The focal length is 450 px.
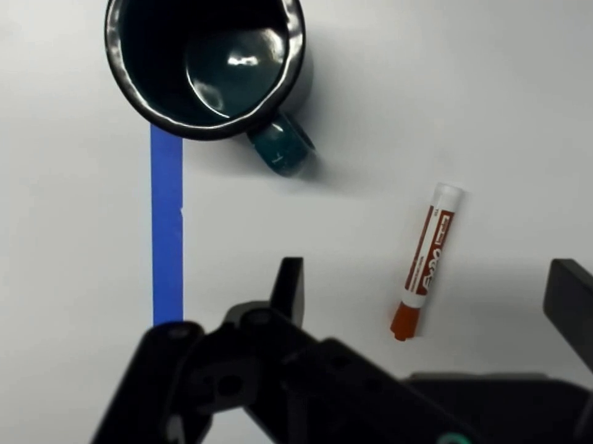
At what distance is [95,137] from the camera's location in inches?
13.81

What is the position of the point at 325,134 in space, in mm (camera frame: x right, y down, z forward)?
(21, -64, 330)

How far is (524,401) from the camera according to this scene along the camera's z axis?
0.085 m

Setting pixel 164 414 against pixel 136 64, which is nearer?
pixel 164 414

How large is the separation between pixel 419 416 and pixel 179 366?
0.052 metres

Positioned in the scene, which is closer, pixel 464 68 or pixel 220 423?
pixel 464 68

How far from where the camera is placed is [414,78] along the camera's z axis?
0.315m

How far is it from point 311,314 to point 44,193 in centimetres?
22.3

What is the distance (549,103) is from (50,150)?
36.6 centimetres

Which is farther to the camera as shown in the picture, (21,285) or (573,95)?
(21,285)

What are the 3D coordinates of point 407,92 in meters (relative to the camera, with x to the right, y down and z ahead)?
(0.079, -0.092, 0.317)

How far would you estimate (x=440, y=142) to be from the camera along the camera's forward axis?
1.049 ft

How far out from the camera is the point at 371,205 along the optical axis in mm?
334

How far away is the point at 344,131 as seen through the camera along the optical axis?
0.328 metres

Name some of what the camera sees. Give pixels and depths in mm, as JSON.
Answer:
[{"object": "round teal mug", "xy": [212, 71], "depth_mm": 322}, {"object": "slim red plastic marker", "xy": [427, 266], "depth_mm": 329}]

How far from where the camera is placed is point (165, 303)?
36.7 centimetres

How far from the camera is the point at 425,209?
32.9 centimetres

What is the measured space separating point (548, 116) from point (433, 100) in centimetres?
8.2
